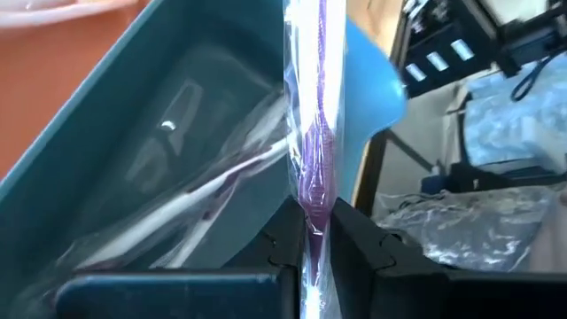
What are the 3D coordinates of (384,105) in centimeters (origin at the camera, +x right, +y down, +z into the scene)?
(6.4, -3.6, 18.4)

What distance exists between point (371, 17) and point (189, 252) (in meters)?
0.306

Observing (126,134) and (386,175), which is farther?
(386,175)

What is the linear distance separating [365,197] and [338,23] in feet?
0.552

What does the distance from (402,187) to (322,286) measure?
5.322 feet

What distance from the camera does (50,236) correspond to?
0.115 meters

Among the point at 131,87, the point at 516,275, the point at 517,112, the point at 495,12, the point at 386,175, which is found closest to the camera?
the point at 516,275

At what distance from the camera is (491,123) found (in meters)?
1.843

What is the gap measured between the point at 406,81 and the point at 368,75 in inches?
17.55

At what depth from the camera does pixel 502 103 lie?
1826 mm

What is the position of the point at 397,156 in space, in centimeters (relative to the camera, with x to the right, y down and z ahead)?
(62.8, -3.1, 160.8)

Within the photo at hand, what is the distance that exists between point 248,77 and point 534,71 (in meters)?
0.551

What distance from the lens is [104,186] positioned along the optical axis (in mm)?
139

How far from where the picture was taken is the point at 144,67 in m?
0.125

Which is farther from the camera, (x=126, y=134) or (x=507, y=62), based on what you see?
(x=507, y=62)

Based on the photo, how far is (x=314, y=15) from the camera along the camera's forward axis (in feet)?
0.268

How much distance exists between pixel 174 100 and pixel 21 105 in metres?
0.069

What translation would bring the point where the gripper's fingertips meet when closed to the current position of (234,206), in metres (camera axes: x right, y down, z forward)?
(-0.040, 0.006, 0.057)

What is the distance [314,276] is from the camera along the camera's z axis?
92 millimetres

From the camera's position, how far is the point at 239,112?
7.58 inches

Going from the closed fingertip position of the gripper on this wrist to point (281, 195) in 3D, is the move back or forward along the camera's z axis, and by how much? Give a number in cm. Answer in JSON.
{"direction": "forward", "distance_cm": 7.6}

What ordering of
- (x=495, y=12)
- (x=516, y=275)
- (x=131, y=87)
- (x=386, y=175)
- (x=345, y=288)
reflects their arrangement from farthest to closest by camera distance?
(x=386, y=175), (x=495, y=12), (x=131, y=87), (x=345, y=288), (x=516, y=275)

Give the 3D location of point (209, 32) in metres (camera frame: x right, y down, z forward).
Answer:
(-0.048, -0.082, 0.181)

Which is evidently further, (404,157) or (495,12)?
(404,157)

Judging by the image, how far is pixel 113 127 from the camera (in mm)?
127

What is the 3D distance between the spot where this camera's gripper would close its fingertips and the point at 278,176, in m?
0.075

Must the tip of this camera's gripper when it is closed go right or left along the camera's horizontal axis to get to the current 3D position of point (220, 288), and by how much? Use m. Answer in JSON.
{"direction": "left", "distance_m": 0.018}
